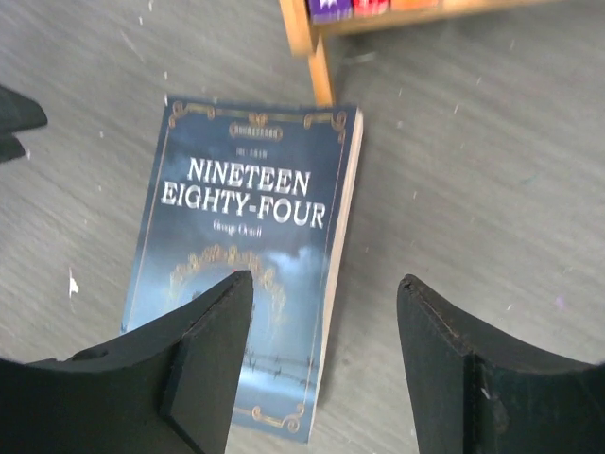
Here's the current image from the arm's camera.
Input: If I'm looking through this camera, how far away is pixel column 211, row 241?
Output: 11 inches
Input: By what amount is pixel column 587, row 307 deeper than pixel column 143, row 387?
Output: 8 inches
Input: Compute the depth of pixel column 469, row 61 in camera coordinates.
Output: 12 inches
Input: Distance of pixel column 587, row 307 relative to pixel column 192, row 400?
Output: 11 inches
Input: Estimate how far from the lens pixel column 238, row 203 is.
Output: 11 inches
